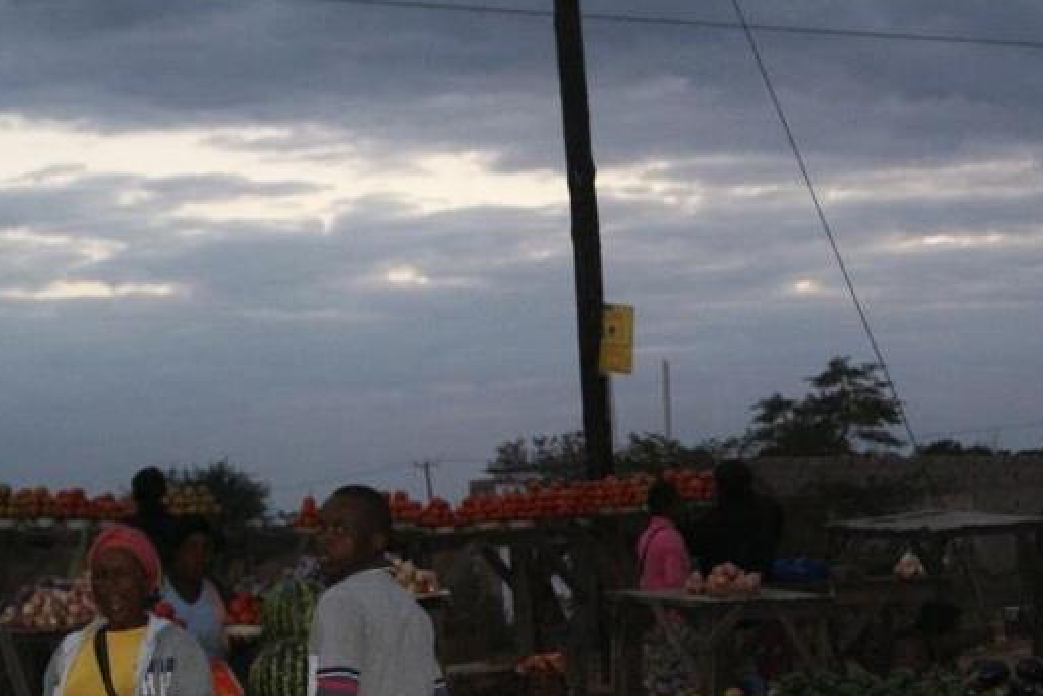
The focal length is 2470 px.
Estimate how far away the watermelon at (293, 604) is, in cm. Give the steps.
Opposite edges: (289, 576), (289, 641)
Physical size: about 26.8 cm
Apparent size = 641 - 576 = 65 px
Depth = focal length * physical size / apparent size = 2470 * 26.8 / 65 = 1018.4 cm
